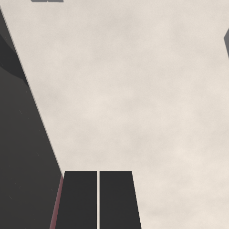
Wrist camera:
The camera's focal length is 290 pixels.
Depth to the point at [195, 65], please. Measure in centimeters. 30.2
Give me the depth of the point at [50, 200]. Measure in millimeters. 1516
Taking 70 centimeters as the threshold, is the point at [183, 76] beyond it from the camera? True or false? false
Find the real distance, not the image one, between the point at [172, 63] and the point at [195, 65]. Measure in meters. 0.023
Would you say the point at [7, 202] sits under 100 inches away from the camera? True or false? true
